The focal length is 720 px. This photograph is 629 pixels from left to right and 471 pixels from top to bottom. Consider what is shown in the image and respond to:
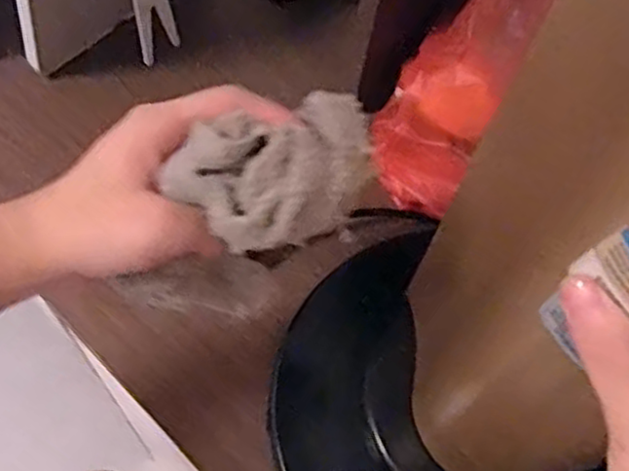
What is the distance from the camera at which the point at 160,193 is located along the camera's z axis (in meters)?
0.305

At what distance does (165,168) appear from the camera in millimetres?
308

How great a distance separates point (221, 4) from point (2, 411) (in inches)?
31.12

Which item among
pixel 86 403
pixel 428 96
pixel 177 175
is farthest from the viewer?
pixel 86 403

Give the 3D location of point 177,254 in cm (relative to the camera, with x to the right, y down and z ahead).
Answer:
(-6.0, 0.8, 31.1)

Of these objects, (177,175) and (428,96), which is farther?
(428,96)

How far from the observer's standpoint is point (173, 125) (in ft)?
1.030

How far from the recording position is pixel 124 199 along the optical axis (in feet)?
0.996

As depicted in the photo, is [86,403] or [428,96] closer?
[428,96]

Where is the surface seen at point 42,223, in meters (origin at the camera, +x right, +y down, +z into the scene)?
(-0.116, -0.005, 0.300)

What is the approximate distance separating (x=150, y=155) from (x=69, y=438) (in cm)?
101.6

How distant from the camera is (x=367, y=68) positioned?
585mm

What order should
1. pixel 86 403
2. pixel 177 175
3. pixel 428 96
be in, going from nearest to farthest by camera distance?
pixel 177 175 < pixel 428 96 < pixel 86 403

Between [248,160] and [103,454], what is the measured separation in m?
1.057

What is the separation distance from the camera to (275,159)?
0.289 meters

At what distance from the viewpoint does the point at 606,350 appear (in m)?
0.237

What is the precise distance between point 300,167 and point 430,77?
0.986 feet

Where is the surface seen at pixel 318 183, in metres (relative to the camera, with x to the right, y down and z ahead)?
(0.001, -0.021, 0.295)

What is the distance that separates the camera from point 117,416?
47.97 inches

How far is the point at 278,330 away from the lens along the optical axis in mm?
551

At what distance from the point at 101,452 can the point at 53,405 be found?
0.117m

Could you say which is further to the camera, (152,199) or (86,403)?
(86,403)

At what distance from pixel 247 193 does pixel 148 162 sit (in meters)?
0.051
